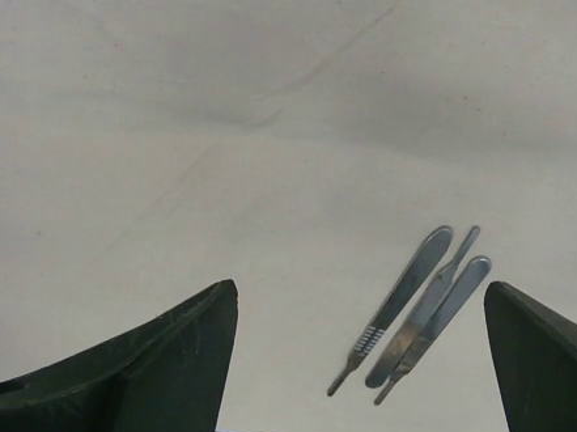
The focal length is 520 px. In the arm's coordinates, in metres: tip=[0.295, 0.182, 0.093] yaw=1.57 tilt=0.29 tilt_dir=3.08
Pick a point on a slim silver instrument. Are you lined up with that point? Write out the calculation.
Slim silver instrument: pixel (435, 246)
Going straight down, the gripper lands at: (358, 166)
Offset right in the picture: about 0.035 m
Offset up in the picture: about -0.043 m
Picture right, in the arm's axes = (cos(yaw), sin(yaw)) = (cos(1.57), sin(1.57)) = (0.001, 1.000)
Picture up, in the arm's axes = (-sin(yaw), cos(yaw)) = (-1.000, 0.001)
Move = offset right * picture right + offset up * picture up = 0.035 * (0.001, 1.000) + (-0.043) * (-1.000, 0.001) = (0.043, 0.035) m
Target = tip + move = (0.295, 0.182) + (0.043, 0.035) = (0.338, 0.217) m
Length of the move = sqrt(0.043^2 + 0.035^2) = 0.055 m
Lined up (within 0.02 m)? 0.055 >= 0.02, so no
